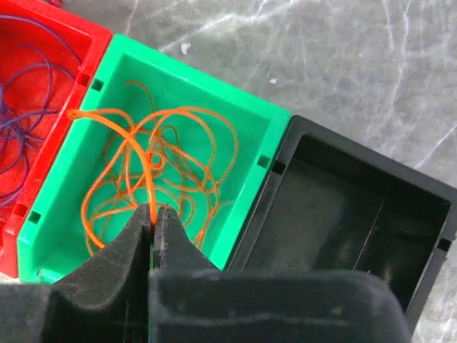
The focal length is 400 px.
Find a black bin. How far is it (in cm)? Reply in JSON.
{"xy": [350, 213], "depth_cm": 31.8}
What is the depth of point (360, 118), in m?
0.326
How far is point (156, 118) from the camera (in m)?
0.320
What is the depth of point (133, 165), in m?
0.319
